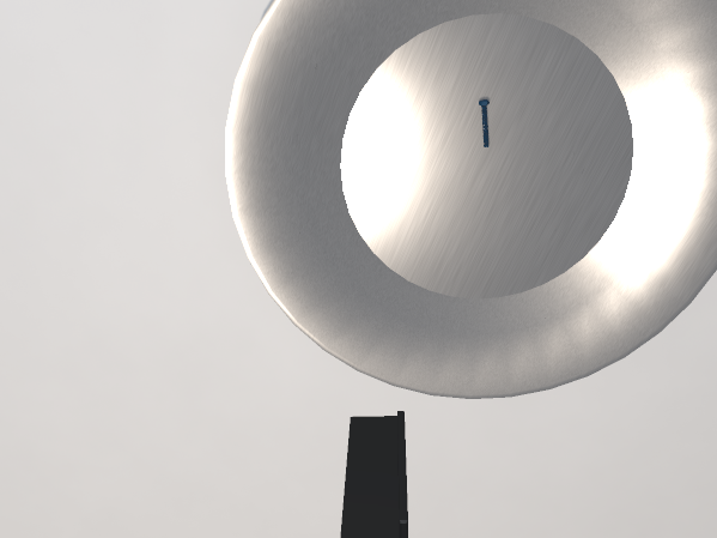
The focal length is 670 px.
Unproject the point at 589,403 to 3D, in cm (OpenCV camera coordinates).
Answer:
(14.7, 8.5, 41.8)

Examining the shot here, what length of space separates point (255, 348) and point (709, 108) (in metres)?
0.281

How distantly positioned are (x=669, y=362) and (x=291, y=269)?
23.7 cm

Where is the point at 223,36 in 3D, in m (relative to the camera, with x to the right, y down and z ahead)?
(-0.066, -0.114, 0.335)

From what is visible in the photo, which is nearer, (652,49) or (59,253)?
(652,49)

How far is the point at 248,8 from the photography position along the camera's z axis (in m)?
0.329

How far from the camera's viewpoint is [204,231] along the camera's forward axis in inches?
14.95

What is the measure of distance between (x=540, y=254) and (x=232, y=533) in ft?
0.958

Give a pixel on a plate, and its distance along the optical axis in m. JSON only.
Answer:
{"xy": [515, 218], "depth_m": 0.364}

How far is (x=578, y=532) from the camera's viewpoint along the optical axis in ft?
1.522

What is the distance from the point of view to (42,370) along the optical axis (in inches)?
16.69

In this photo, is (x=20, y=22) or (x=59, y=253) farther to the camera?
(x=59, y=253)

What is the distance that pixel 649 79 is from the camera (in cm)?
32.6

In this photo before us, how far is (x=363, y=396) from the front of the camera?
422mm

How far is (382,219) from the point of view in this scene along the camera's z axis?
1.206 ft

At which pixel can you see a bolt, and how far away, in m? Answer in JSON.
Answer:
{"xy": [485, 119], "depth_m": 0.338}

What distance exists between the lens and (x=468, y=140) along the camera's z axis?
1.138 ft

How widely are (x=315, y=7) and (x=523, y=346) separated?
0.216 meters
